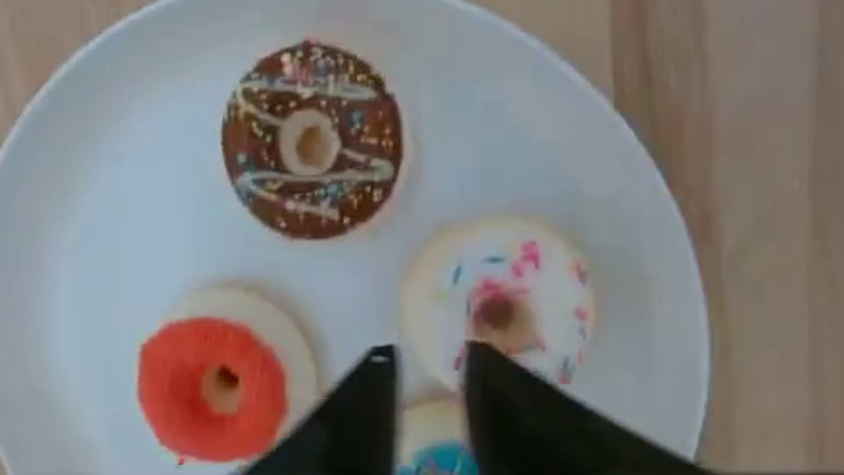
> Is the red-orange donut near (x=204, y=347) too wide to fit in a gripper that opens to 1.8 centimetres?
Yes
> Is the small brown donut near (x=312, y=145) broader than 10 centimetres?
No
> which way would the white plate near (x=113, y=224) have to go, left or right, to be in the middle of the frame horizontally?
right
> In the camera view, which way is the small brown donut near (x=312, y=145) from the white plate near (x=113, y=224): left or right?
right
> Horizontal centring check: should the red-orange donut near (x=204, y=347) move left or right, with the camera held still?
right
> The direction from the white plate near (x=113, y=224) to the red-orange donut near (x=204, y=347) in the image: down or up?
down
